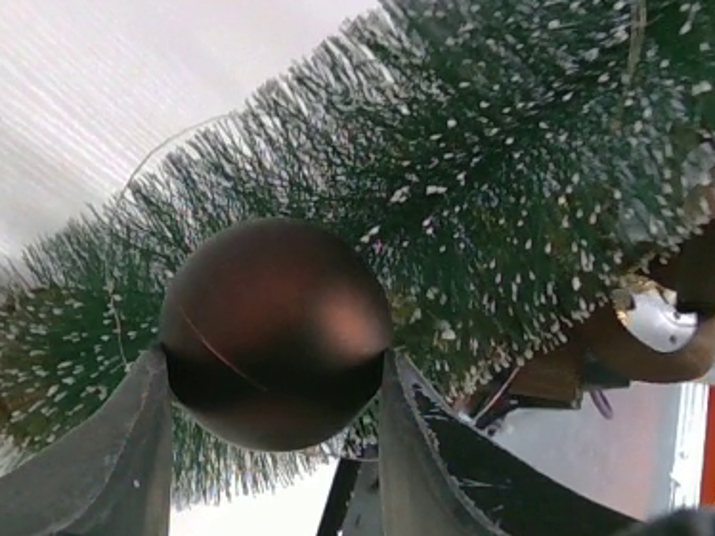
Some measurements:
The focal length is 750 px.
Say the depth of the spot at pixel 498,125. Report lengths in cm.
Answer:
18.9
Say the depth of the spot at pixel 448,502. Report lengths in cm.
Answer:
7.8
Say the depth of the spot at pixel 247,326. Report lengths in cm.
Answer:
13.8
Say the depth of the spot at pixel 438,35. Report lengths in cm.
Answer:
19.4
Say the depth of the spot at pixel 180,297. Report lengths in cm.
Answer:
14.3
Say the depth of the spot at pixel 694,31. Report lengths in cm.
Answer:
16.2
